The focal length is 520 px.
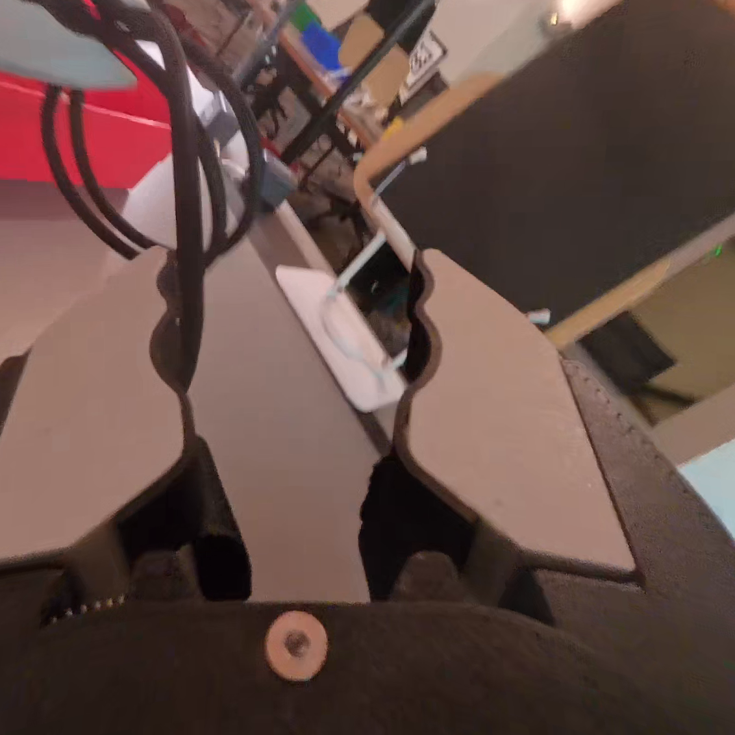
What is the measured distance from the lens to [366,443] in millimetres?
632

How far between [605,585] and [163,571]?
0.164 ft

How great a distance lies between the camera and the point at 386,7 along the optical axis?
1887 mm

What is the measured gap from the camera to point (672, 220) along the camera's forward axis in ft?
1.924

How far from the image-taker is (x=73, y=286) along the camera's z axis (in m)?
0.398

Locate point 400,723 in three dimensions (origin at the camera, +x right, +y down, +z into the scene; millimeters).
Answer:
(2, 30, 51)

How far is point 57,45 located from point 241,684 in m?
0.214

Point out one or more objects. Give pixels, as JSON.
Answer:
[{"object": "cable", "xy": [189, 200]}]

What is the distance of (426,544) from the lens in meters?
0.082

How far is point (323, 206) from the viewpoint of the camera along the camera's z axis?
131.85 inches

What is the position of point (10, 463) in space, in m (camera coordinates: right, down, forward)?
(-0.049, 0.013, 0.068)

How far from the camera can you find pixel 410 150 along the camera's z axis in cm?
66.3

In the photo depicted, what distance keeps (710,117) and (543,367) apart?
65.8 centimetres

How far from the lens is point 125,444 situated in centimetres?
7.3
